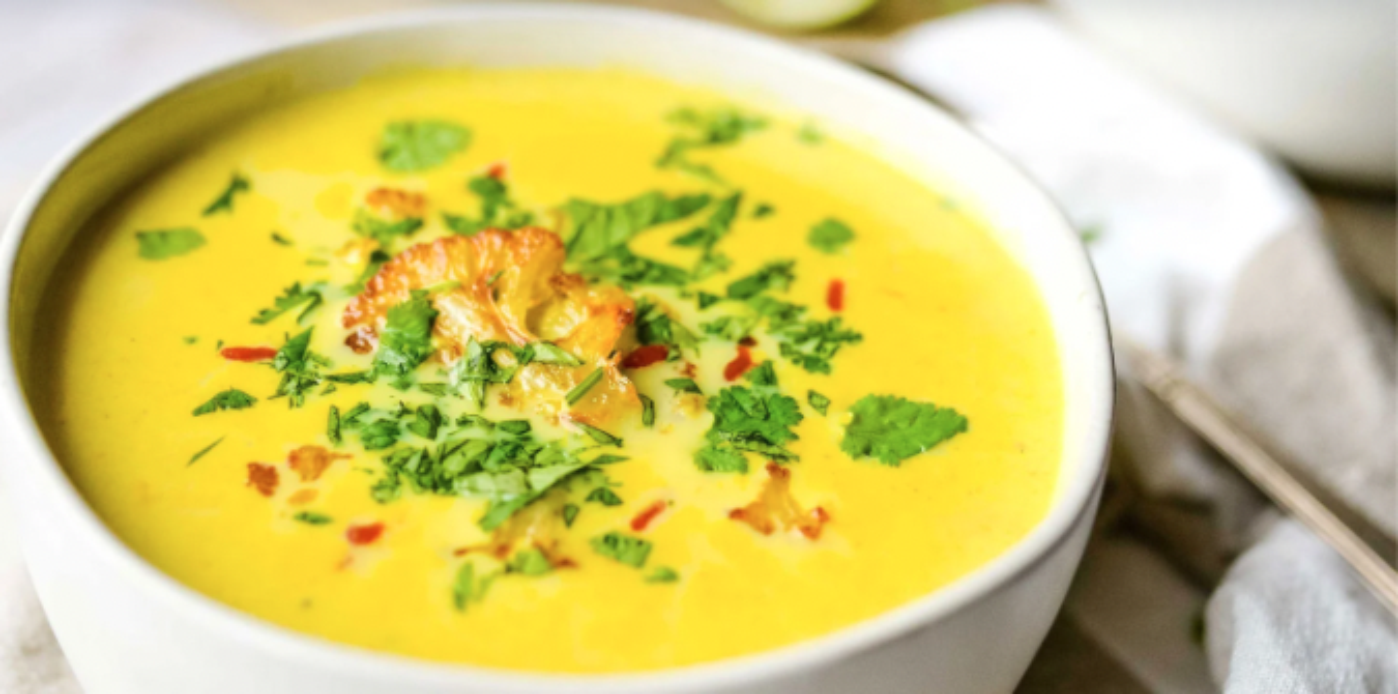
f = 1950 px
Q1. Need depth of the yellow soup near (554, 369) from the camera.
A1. 10.6 inches

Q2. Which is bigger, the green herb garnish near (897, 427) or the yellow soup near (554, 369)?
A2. the yellow soup

